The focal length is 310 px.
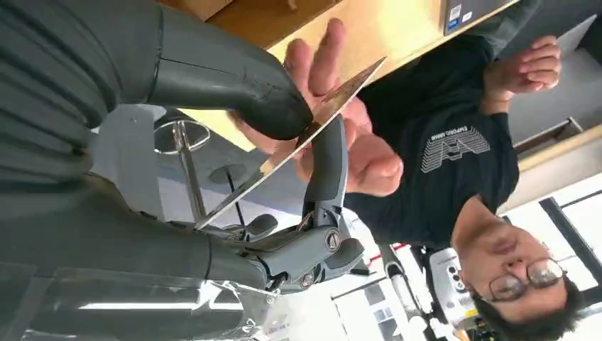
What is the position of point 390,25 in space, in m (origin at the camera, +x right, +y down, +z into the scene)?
(0.137, -0.225, 0.469)

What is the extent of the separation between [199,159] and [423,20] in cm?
177.6

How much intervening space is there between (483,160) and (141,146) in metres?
1.251

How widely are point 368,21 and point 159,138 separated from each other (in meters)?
1.545

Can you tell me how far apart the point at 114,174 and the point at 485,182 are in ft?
3.935

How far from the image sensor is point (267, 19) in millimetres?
236

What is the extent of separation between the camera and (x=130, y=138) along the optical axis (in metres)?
1.260

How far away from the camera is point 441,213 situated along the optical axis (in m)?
0.704

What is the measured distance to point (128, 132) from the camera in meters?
1.263

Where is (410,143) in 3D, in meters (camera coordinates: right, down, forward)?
(0.260, -0.070, 0.730)

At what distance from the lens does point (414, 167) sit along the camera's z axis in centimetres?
71.8

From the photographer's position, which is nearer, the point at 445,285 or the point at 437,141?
the point at 437,141

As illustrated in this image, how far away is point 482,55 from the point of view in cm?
78.5

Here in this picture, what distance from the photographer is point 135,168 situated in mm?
1223

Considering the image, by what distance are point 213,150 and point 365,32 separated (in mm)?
1670

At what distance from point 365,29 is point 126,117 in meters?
1.175

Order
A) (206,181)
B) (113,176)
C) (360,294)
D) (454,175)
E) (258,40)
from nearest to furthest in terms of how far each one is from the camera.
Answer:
1. (258,40)
2. (454,175)
3. (113,176)
4. (206,181)
5. (360,294)

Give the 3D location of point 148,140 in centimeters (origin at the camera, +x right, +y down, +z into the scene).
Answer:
(-67.2, -14.2, 134.5)

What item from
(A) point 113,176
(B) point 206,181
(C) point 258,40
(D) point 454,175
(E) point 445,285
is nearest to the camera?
(C) point 258,40

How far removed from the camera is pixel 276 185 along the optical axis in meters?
2.864

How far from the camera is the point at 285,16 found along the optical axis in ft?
0.751

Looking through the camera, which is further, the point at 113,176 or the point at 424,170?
the point at 113,176

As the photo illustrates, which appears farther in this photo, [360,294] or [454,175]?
[360,294]
